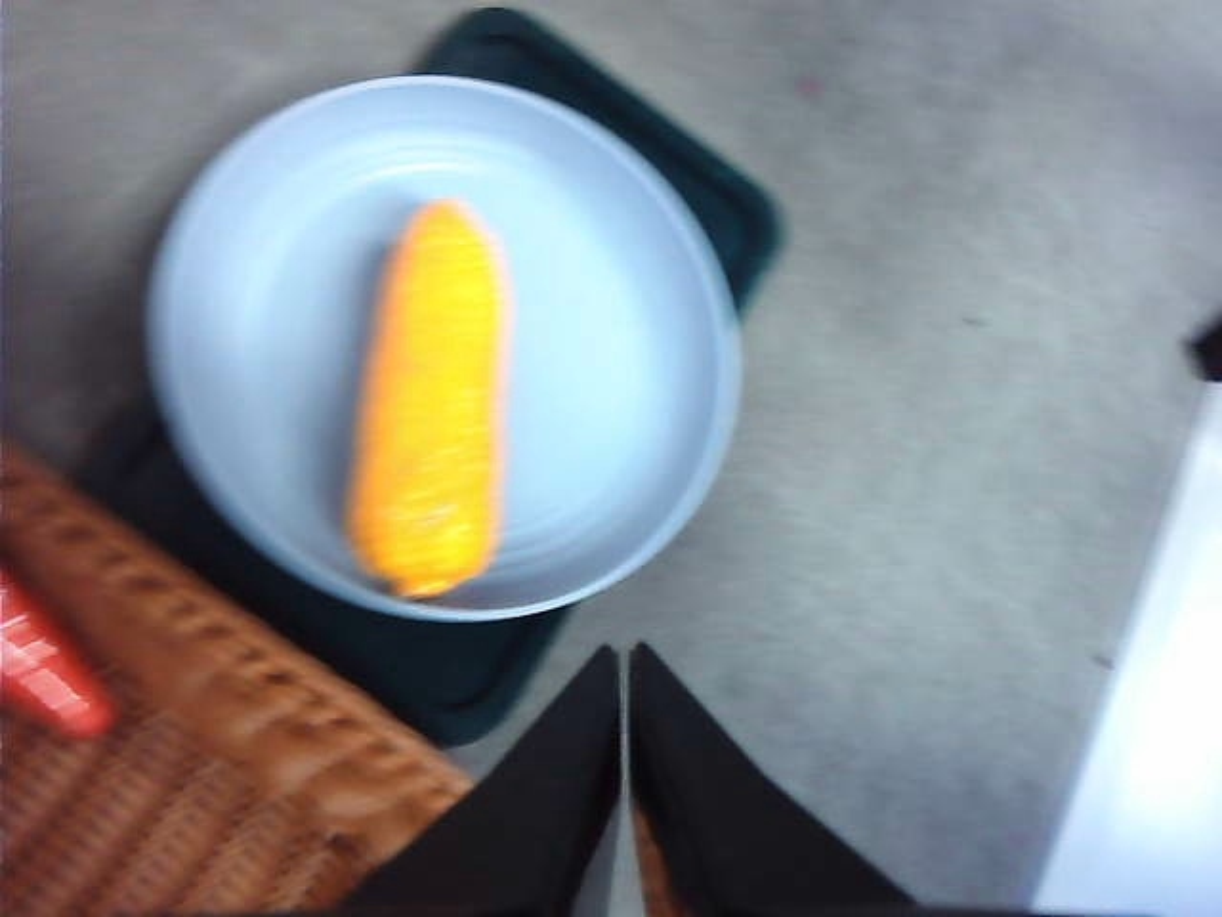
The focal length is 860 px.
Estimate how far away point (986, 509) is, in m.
0.394
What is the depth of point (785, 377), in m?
0.381
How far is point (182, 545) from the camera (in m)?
0.296
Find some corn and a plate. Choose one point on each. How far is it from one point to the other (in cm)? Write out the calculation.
Corn: pixel (432, 396), depth ≈ 28.2 cm
Plate: pixel (631, 304), depth ≈ 36.2 cm
Difference in the image plane ≈ 7.9 cm
Depth difference = 36.2 − 28.2 = 8.0 cm
Distance = √(difference in the image plane² + depth difference²) = √(7.9² + 8.0²) = 11.2 cm
